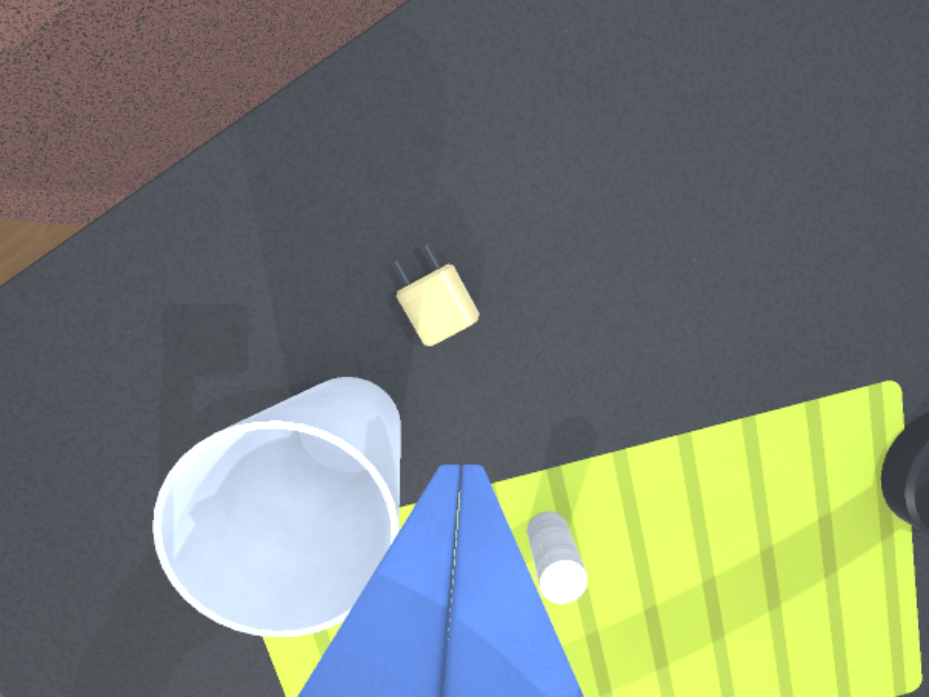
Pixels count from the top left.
Fingertips to the plug: how far? -> ~12.4 cm.
Quick check: fingertips to the cup, along the approach axis, how far? -> ~5.2 cm.
The cylinder: still ahead of the fingertips after they advance 9 cm in the direction they face? -> No.
The spot at (193, 291) sideways from the fingers: how far? -> Left by 16.5 cm.
Lateral shift needed to align the end effector with the cylinder? -> Right by 4.4 cm.
Would moving the gripper 10 cm in its pointing direction leave it still before the spot at (874, 159)? -> Yes.
gap between jaw tips and the spot at (600, 331)? -> ~16.9 cm.
